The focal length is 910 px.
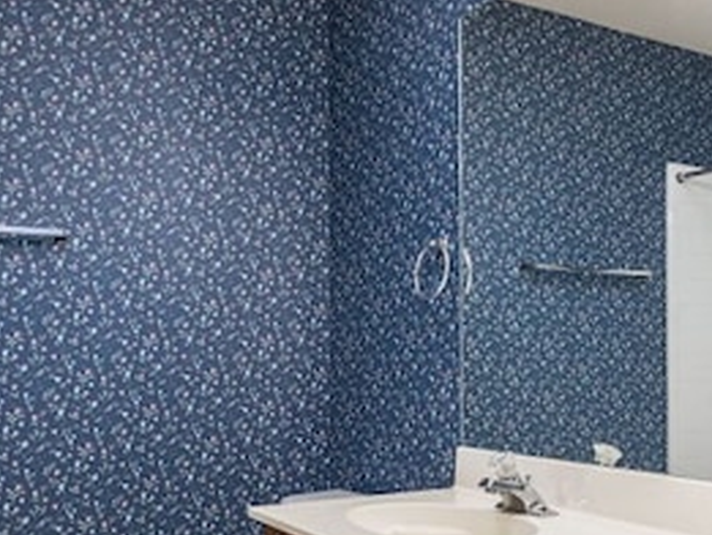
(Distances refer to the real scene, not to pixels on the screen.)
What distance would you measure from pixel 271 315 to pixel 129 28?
0.90m

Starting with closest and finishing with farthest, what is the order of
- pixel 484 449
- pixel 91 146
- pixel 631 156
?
pixel 631 156 → pixel 484 449 → pixel 91 146

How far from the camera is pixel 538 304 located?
2.07 meters

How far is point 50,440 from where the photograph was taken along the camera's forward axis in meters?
2.50

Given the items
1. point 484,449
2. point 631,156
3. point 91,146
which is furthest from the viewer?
point 91,146

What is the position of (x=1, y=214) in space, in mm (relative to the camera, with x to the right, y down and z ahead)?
(-925, -128, 2510)

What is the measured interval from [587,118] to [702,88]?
0.29 metres

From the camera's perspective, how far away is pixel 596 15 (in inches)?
76.5

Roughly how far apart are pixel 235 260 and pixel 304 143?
45 cm

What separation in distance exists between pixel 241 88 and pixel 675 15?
1.46 metres

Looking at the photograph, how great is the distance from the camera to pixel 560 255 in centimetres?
202

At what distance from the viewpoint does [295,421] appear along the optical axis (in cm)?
284

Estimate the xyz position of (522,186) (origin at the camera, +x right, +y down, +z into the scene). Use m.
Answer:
(0.39, -0.18, 2.13)

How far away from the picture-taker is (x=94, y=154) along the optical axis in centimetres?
264

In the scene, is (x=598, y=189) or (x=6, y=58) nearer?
(x=598, y=189)

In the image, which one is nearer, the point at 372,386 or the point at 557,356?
the point at 557,356

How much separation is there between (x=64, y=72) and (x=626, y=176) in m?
1.58

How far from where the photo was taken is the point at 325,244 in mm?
2947

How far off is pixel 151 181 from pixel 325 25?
0.79m

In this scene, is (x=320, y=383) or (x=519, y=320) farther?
(x=320, y=383)

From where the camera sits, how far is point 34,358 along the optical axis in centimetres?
250

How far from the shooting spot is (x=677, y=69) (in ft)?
5.73

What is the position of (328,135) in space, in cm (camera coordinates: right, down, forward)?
(-8, -41, 299)
